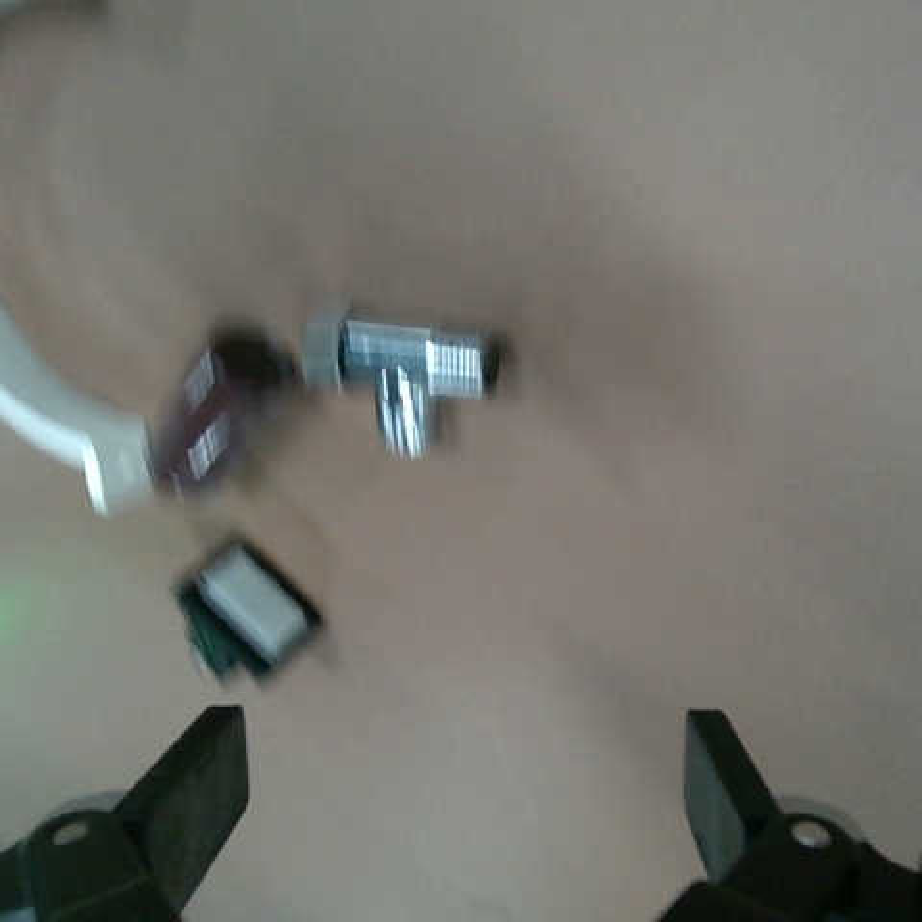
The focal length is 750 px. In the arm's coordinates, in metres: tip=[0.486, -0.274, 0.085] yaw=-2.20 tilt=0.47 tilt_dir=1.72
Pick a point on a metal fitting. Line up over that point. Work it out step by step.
Metal fitting: at (415, 365)
Where the gripper would land: (577, 550)
Gap right in the picture ≈ -0.043 m
Gap up in the picture ≈ 0.065 m
Picture right, in the arm's axes = (cos(yaw), sin(yaw)) = (cos(-2.20), sin(-2.20)) = (-0.589, -0.808)
Picture up, in the arm's axes = (-sin(yaw), cos(yaw)) = (0.808, -0.589)
Move = gap right × picture right + gap up × picture up = -0.043 × (-0.589, -0.808) + 0.065 × (0.808, -0.589) = (0.078, -0.004) m
Goal = tip + move = (0.486, -0.274) + (0.078, -0.004) = (0.564, -0.278) m
Length of the move = √(0.078² + (-0.004)²) = 0.078 m
Lined up before moving (within 0.02 m)? 0.078 ≥ 0.02, so no
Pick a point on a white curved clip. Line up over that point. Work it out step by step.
White curved clip: at (70, 423)
Where the gripper would land: (577, 550)
Gap right in the picture ≈ -0.200 m
Gap up in the picture ≈ 0.027 m
Picture right, in the arm's axes = (cos(yaw), sin(yaw)) = (cos(-2.20), sin(-2.20)) = (-0.589, -0.808)
Picture up, in the arm's axes = (-sin(yaw), cos(yaw)) = (0.808, -0.589)
Move = gap right × picture right + gap up × picture up = -0.200 × (-0.589, -0.808) + 0.027 × (0.808, -0.589) = (0.140, 0.146) m
Goal = tip + move = (0.486, -0.274) + (0.140, 0.146) = (0.626, -0.128) m
Length of the move = √(0.140² + 0.146²) = 0.202 m
Lined up before moving (within 0.02 m)? 0.202 ≥ 0.02, so no
